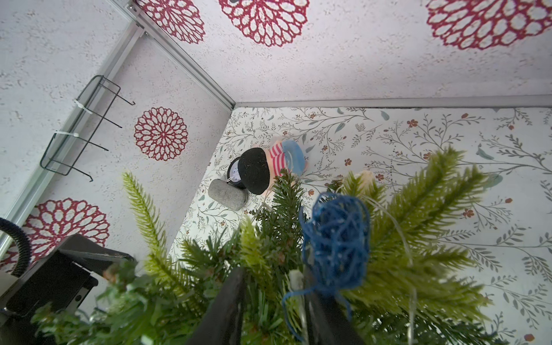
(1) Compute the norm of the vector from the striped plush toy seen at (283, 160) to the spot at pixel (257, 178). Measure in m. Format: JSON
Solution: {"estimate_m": 0.080}
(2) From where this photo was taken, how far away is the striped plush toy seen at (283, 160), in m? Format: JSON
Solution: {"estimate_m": 0.468}
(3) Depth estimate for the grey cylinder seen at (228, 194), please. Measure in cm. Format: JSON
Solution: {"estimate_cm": 57.5}
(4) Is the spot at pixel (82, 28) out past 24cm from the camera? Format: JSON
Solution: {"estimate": true}
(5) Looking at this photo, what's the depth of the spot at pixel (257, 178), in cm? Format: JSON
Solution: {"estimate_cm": 48.5}
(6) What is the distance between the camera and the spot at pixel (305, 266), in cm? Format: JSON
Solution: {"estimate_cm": 9.3}
